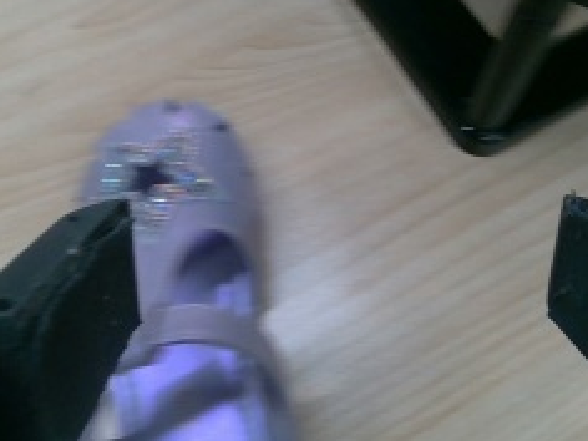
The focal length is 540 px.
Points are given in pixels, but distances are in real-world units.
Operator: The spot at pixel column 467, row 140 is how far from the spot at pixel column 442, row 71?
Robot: 32 millimeters
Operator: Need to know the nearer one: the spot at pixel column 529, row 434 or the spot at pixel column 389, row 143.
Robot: The spot at pixel column 529, row 434
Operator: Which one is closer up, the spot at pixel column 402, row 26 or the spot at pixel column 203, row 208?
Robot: The spot at pixel column 203, row 208
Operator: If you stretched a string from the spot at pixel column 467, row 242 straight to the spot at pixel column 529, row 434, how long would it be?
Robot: 71 millimeters
